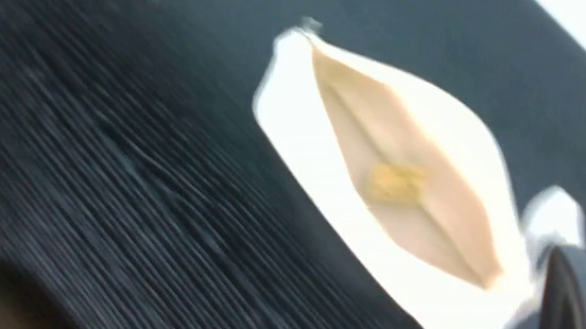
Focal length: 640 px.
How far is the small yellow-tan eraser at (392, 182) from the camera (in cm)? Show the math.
True span ~ 3.5 cm
Opposite edges: (370, 180), (422, 185)
Apparent span = sqrt((422 - 370)**2 + (185 - 180)**2) = 52 px
Distance = focal length * true span / apparent span = 640 * 3.5 / 52 = 43.1 cm
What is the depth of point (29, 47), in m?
0.436
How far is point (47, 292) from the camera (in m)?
0.397
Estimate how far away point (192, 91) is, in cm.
43.9
